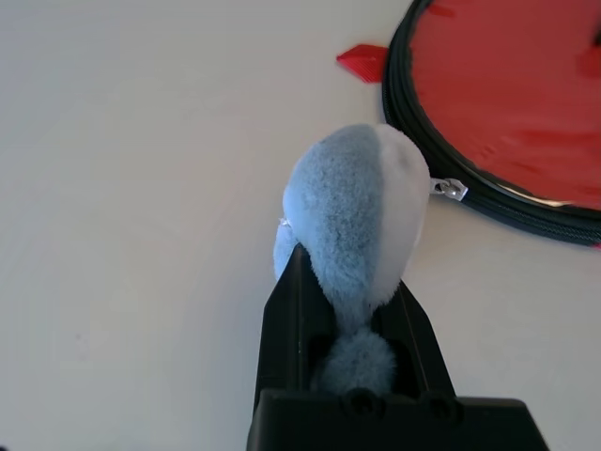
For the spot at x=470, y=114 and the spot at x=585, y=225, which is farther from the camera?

The spot at x=470, y=114

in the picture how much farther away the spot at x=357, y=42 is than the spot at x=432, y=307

Around 5.2 centimetres

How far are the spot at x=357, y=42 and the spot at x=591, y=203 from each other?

Around 14.5 centimetres

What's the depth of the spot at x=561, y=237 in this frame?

Around 16.3 centimetres

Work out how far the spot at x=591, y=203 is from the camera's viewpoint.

Around 16.2 centimetres

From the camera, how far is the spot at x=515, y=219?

Around 16.8 centimetres

